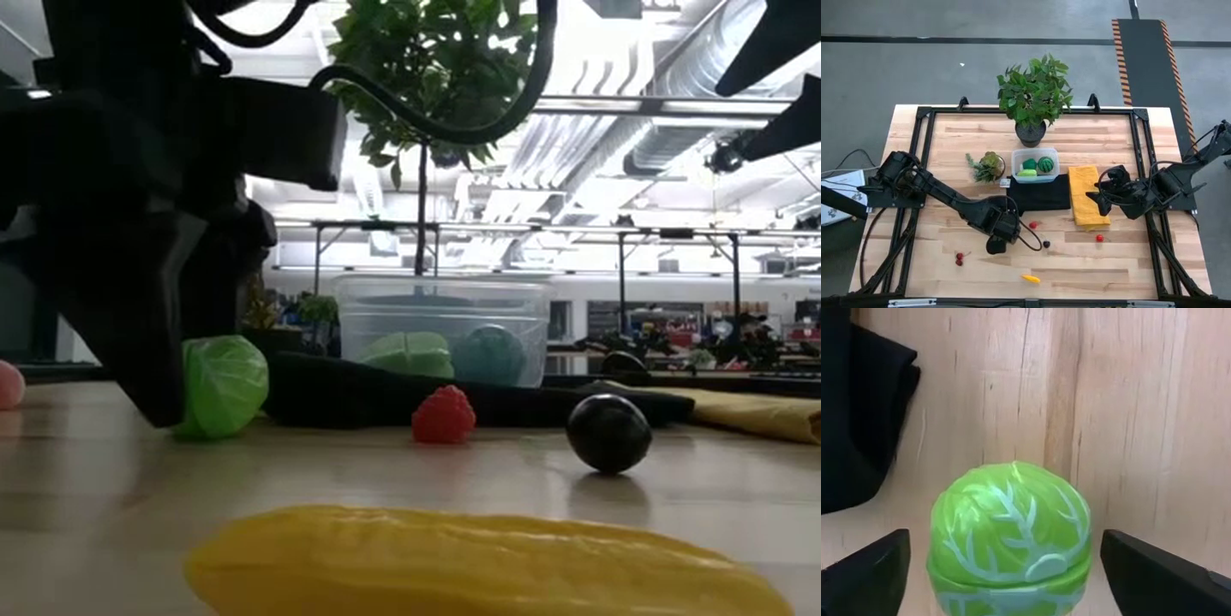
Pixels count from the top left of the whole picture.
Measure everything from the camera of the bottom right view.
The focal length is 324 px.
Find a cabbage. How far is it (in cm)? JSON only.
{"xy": [1010, 545], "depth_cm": 7.6}
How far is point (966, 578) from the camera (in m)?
0.078
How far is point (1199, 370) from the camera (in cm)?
10.2
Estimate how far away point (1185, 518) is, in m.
0.109
